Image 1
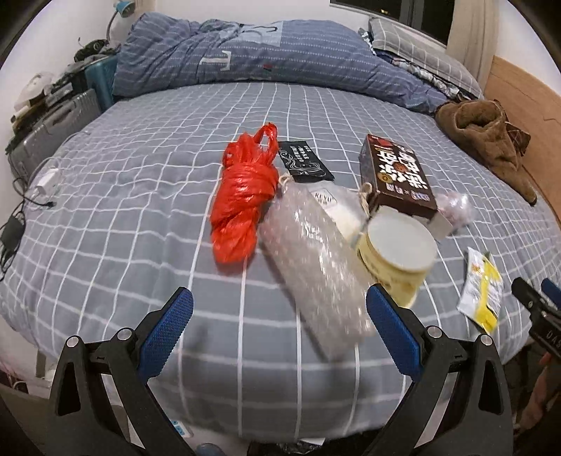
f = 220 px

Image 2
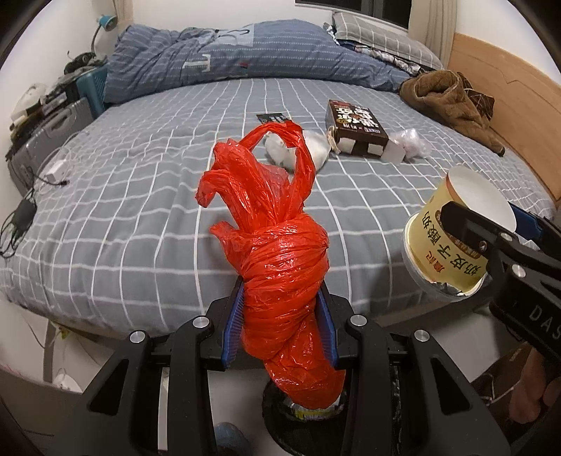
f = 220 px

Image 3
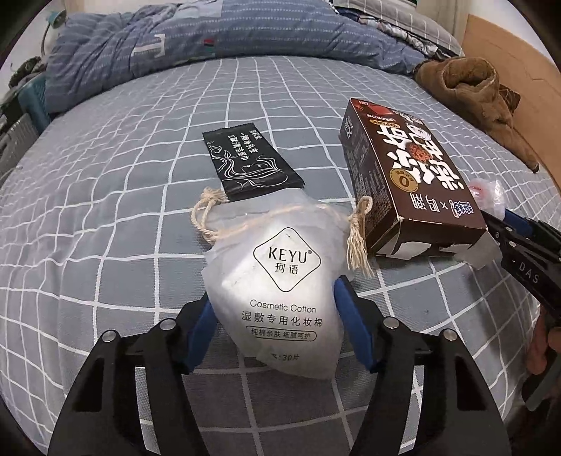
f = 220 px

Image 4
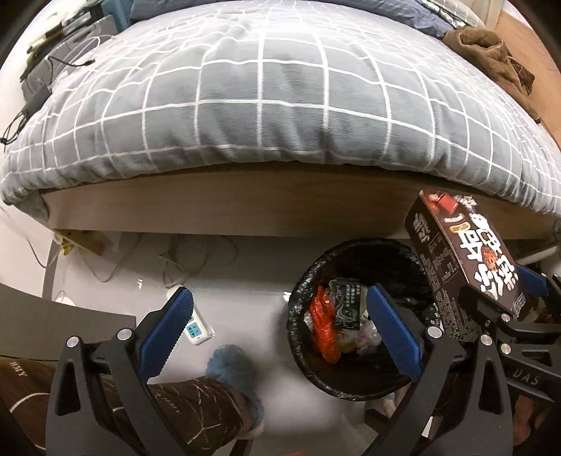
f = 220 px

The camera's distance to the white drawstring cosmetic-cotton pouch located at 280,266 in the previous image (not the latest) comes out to 94 millimeters.
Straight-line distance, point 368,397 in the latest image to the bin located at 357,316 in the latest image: 205 millimeters.
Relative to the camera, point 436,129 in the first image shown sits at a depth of 581 millimeters.
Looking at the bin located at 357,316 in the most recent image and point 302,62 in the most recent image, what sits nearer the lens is point 302,62 in the most recent image.
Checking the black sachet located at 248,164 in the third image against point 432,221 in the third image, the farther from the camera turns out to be the black sachet located at 248,164 in the third image.
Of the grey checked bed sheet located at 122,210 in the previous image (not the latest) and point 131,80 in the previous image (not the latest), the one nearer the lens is the grey checked bed sheet located at 122,210 in the previous image (not the latest).
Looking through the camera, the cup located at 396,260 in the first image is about 139 millimeters away.
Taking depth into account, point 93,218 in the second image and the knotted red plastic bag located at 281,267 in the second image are 288 millimeters apart.
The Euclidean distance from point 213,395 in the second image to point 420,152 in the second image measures 813 millimeters.
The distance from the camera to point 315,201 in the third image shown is 127 millimeters.
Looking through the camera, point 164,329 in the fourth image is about 77 millimeters away.
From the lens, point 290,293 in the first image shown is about 189 millimeters away.
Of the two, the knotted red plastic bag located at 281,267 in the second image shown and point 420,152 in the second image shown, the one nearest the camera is the knotted red plastic bag located at 281,267 in the second image shown.
